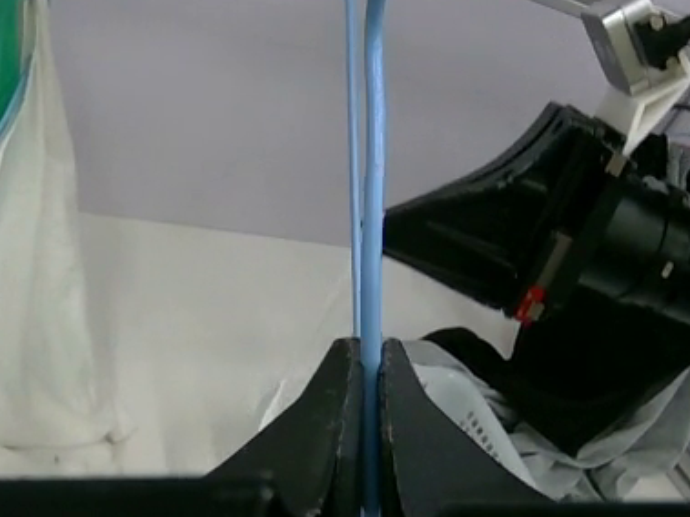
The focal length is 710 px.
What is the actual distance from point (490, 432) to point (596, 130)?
457 mm

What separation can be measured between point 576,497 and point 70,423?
0.606 m

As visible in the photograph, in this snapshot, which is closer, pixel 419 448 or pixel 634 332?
pixel 419 448

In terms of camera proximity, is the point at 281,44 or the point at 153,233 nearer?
the point at 281,44

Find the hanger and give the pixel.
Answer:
(375, 137)

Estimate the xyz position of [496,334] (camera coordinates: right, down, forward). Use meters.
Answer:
(0.225, 0.112, 1.051)

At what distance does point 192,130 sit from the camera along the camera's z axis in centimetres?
86.6

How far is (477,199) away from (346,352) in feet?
0.734

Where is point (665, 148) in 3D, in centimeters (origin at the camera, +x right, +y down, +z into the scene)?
(38.4, -13.2, 83.9)

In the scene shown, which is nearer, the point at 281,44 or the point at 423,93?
the point at 281,44

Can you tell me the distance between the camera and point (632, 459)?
2.743 ft

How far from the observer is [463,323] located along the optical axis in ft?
3.409

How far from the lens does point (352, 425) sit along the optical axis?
10.2cm

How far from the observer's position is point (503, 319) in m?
1.093

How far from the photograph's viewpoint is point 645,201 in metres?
0.336

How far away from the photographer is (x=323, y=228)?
103.5 cm

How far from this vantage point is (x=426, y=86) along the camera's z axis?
92.9cm

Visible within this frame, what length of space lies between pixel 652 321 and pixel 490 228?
0.510m
